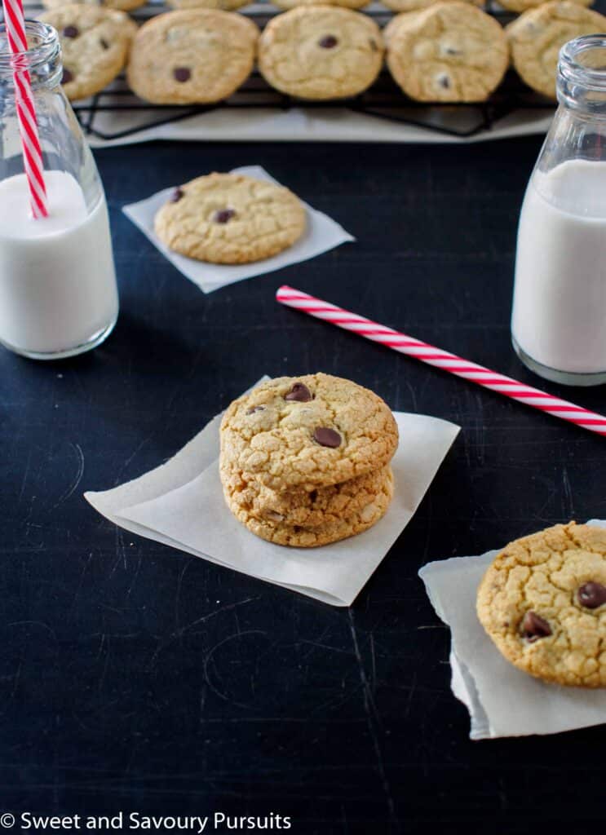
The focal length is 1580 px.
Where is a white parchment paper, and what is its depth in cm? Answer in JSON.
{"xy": [230, 545], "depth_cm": 65.7}
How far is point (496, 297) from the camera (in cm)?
79.4
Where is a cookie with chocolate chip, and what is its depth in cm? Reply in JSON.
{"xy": [307, 433], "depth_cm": 65.0}
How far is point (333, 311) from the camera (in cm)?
77.1
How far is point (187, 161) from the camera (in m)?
0.900
